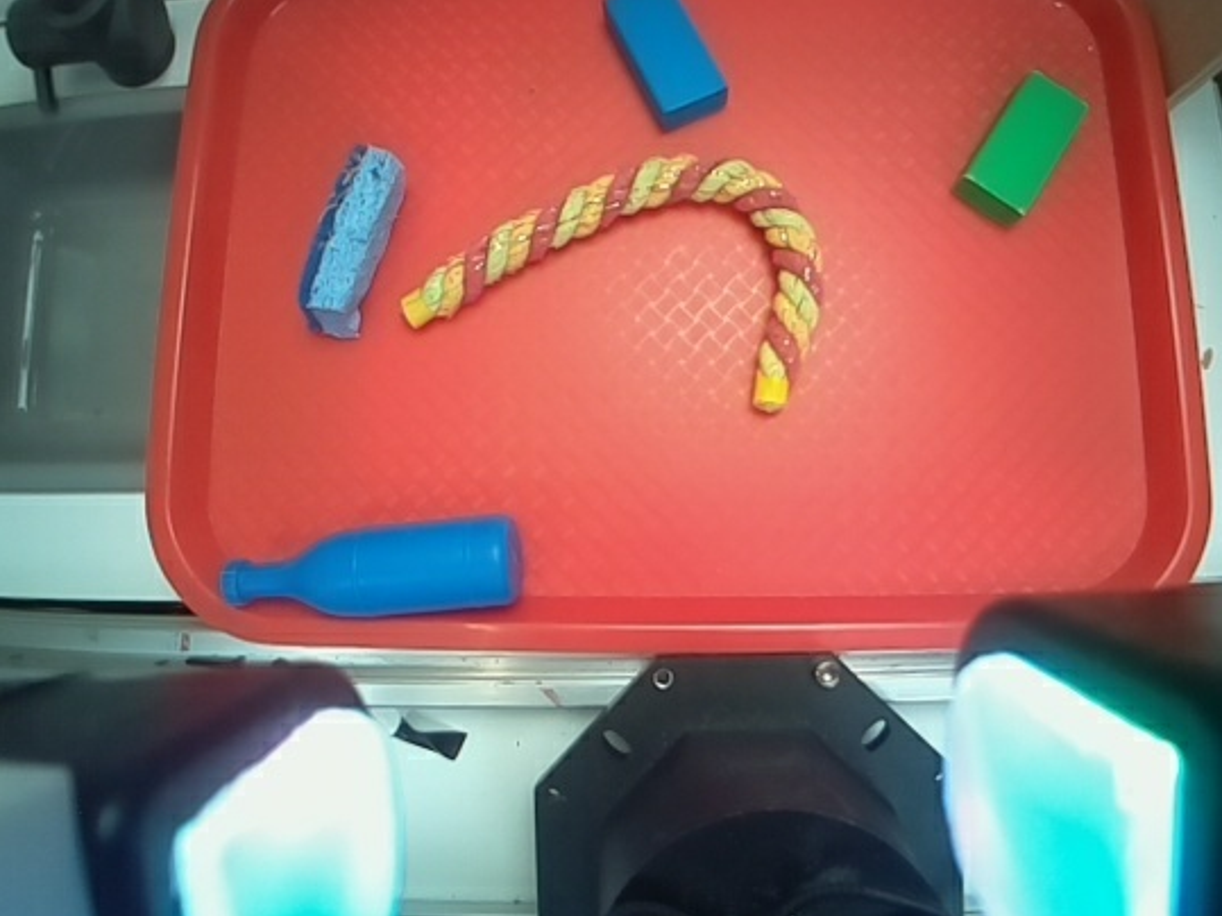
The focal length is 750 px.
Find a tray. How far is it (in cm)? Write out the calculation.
Location: (674, 579)
Edge pixels: (166, 285), (1186, 285)
Size in pixels = 1186 - 166 = 1020 px
Actual size ≈ 39.9 cm
Distance from the camera = focal length * actual size / size in pixels = 750 * 39.9 / 1020 = 29.3 cm
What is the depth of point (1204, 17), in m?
0.276
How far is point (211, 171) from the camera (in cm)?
29.0
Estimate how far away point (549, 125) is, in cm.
30.0
